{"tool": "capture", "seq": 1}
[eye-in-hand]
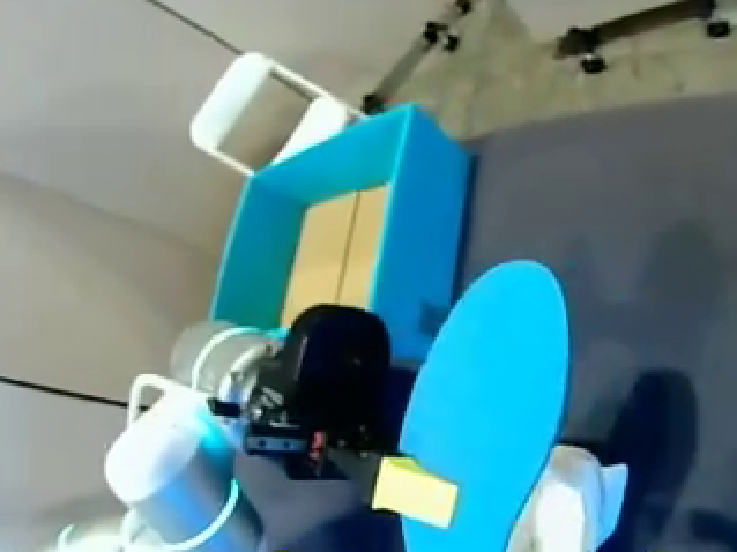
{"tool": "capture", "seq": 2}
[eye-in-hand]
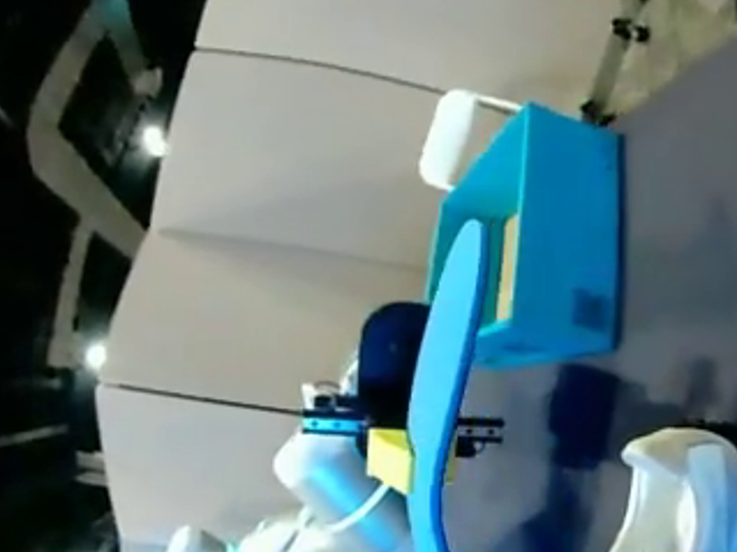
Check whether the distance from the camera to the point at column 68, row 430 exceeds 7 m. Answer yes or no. no
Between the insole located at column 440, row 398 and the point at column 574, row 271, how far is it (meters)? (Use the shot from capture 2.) 0.384 m
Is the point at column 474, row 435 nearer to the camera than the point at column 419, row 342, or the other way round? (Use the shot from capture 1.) the point at column 474, row 435
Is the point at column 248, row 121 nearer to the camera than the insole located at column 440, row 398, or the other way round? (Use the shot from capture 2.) the insole located at column 440, row 398
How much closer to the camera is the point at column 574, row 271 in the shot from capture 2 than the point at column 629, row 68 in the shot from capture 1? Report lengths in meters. 0.947 m
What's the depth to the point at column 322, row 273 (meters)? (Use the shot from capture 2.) 2.042 m
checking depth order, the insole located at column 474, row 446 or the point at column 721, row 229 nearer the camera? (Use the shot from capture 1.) the insole located at column 474, row 446
